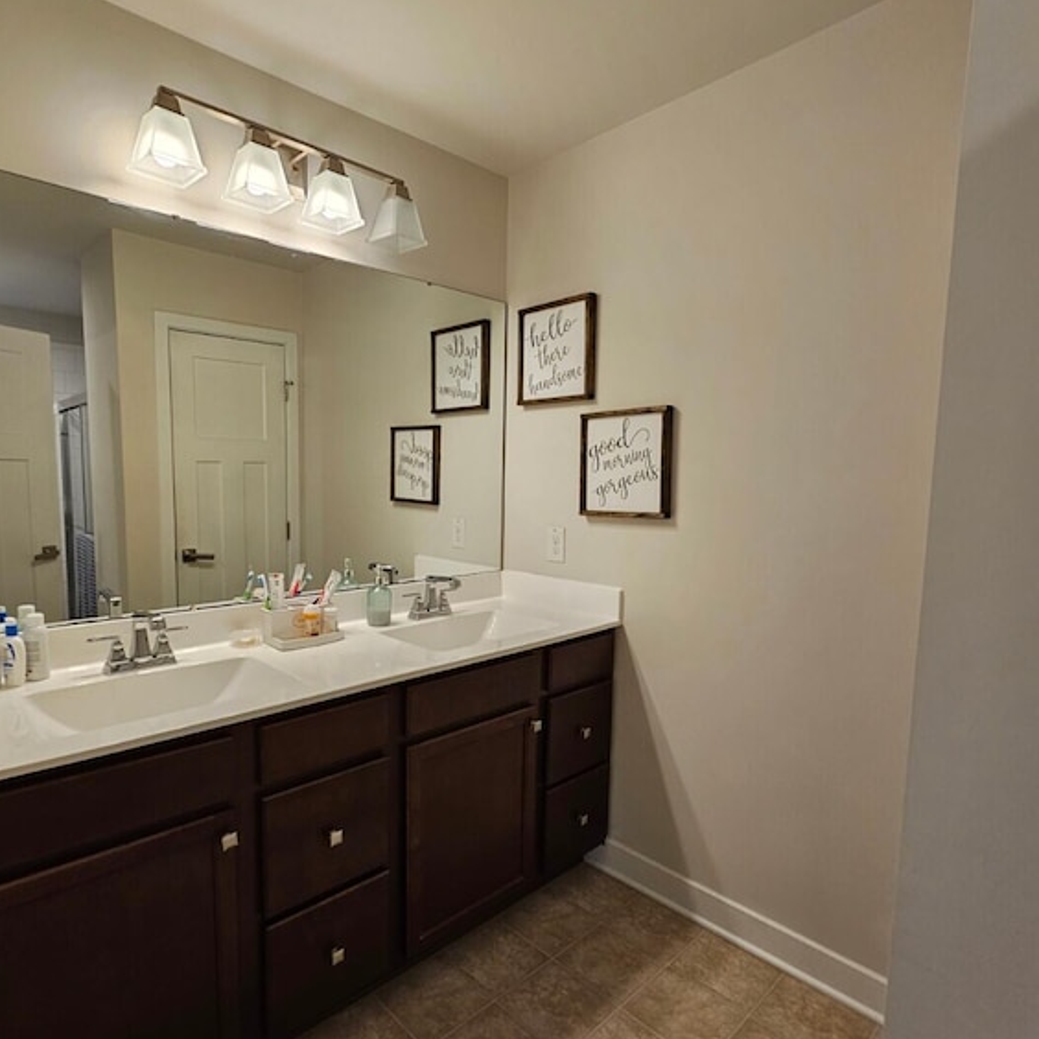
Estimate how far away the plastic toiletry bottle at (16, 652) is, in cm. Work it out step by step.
Edge pixels: (14, 618), (14, 687)
Actual size ≈ 15.4 cm
Size in the image = 687 - 618 = 69 px
Focal length ≈ 660 px
Depth = focal length · actual size / size in the image = 660 · 15.4 / 69 = 147.3 cm
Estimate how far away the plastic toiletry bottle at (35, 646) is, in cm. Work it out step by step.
Edge pixels: (32, 609), (39, 681)
Actual size ≈ 16.8 cm
Size in the image = √((39 - 32)² + (681 - 609)²) = 72 px
Depth = focal length · actual size / size in the image = 660 · 16.8 / 72 = 154.0 cm
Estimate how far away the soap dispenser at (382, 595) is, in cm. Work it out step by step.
Edge pixels: (383, 563), (378, 628)
Actual size ≈ 21.3 cm
Size in the image = √((383 - 378)² + (628 - 563)²) = 65 px
Depth = focal length · actual size / size in the image = 660 · 21.3 / 65 = 216.3 cm
